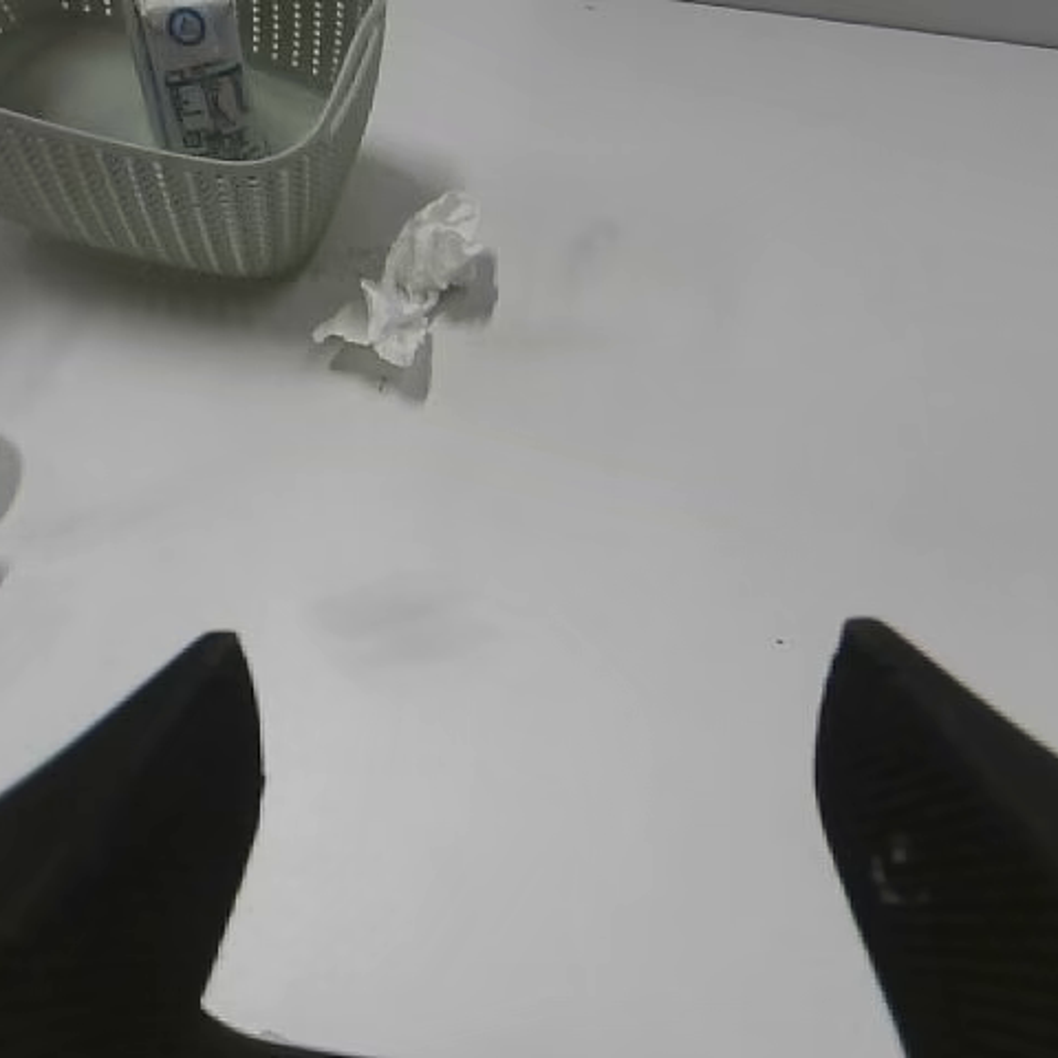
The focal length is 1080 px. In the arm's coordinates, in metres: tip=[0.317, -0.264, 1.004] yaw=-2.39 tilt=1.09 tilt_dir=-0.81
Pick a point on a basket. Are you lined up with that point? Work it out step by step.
Basket: at (181, 197)
Spot straight below the gripper: below the picture
Gap right in the picture ≈ -0.133 m
Gap up in the picture ≈ 0.288 m
Picture right, in the arm's axes = (cos(yaw), sin(yaw)) = (cos(-2.39), sin(-2.39)) = (-0.731, -0.683)
Picture up, in the arm's axes = (-sin(yaw), cos(yaw)) = (0.683, -0.731)
Move = gap right × picture right + gap up × picture up = -0.133 × (-0.731, -0.683) + 0.288 × (0.683, -0.731) = (0.294, -0.120) m
Target = tip + move = (0.317, -0.264) + (0.294, -0.120) = (0.611, -0.384) m
Distance to move = √(0.294² + (-0.120)²) = 0.318 m
Lined up (within 0.02 m)? 0.318 ≥ 0.02, so no
